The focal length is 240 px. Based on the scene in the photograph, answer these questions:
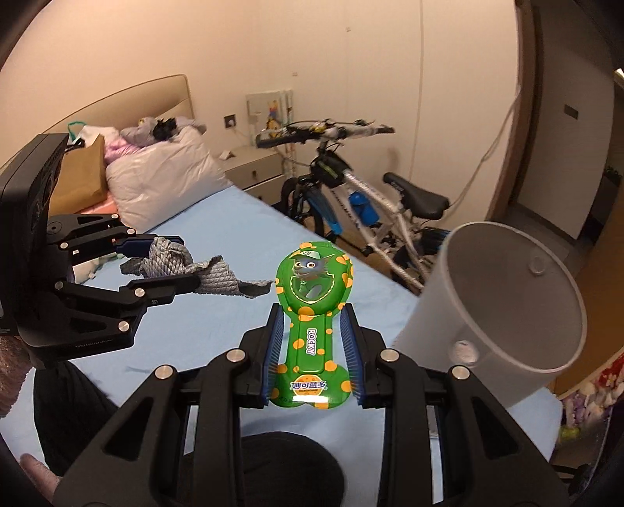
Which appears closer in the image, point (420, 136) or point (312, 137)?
point (312, 137)

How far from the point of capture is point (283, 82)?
49.19 inches

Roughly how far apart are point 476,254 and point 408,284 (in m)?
0.685

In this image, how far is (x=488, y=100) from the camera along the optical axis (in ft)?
1.837

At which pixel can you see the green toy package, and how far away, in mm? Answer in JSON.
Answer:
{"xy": [312, 312], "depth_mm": 118}

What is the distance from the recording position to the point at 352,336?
0.095m

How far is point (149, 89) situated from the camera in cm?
86.8

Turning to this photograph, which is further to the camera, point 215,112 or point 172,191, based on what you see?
point 215,112

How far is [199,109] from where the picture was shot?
1222 millimetres

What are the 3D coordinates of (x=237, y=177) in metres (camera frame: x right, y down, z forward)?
(-0.440, -0.435, 1.331)

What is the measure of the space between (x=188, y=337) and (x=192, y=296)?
0.122 meters

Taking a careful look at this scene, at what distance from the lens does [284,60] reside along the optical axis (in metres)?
1.140

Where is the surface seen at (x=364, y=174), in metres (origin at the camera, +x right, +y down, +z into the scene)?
(0.283, -0.406, 1.208)

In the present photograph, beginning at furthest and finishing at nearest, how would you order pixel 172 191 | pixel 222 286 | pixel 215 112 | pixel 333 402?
pixel 215 112 > pixel 172 191 > pixel 222 286 > pixel 333 402

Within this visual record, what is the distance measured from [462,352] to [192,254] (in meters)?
0.719

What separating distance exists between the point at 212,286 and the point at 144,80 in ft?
4.946

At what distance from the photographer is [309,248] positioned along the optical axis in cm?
14.5

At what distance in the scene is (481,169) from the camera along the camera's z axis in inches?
28.86
